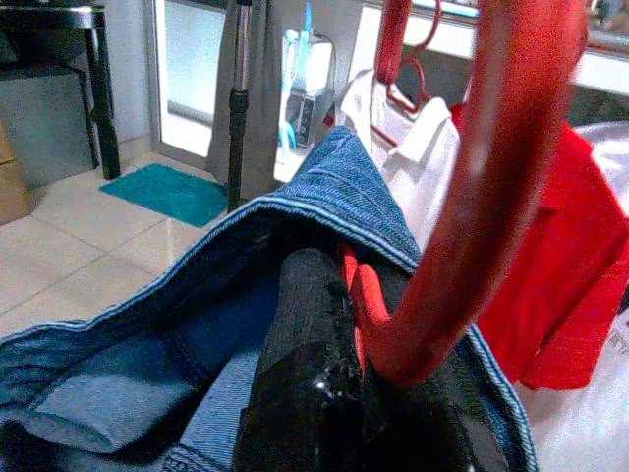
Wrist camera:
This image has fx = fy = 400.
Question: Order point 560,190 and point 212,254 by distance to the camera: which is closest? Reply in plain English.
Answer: It's point 212,254.

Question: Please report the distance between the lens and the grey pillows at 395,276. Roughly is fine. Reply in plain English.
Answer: I don't see the grey pillows anywhere in the frame.

